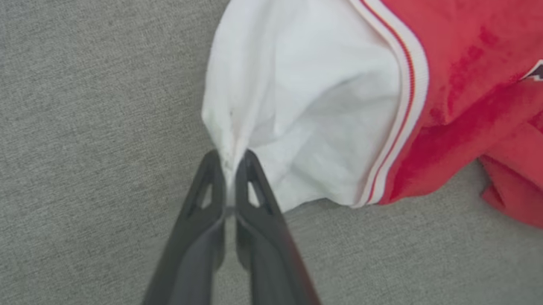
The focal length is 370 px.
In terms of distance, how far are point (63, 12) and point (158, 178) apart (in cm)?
9.8

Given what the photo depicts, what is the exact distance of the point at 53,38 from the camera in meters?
0.166

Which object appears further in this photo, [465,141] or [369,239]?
[369,239]

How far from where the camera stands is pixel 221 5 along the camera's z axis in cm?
18.4

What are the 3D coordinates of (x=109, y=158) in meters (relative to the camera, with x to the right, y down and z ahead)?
(-0.080, 0.003, 0.171)

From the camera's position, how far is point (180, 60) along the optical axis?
7.05 inches

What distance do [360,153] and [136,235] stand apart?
0.372ft

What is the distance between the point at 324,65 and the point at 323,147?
41 millimetres

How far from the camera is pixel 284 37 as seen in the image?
0.136m

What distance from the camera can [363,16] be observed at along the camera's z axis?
0.487 feet

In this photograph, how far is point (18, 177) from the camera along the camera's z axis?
0.162 m

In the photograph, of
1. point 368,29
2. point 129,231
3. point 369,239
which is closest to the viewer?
point 368,29

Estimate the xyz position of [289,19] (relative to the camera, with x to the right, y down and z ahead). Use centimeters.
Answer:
(0.7, -5.1, 14.0)

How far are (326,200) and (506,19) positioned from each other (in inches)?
5.40

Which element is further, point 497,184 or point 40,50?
point 497,184

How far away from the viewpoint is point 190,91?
180 mm

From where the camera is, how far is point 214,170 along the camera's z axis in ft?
0.317

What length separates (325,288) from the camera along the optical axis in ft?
0.659

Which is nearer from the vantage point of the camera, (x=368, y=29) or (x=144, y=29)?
(x=368, y=29)

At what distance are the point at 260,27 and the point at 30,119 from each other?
0.121 metres

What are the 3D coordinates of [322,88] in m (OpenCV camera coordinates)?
(0.018, -0.023, 0.136)

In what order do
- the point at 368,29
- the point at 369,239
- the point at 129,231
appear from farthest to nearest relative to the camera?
the point at 369,239 > the point at 129,231 > the point at 368,29

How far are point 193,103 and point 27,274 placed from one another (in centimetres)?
11.8
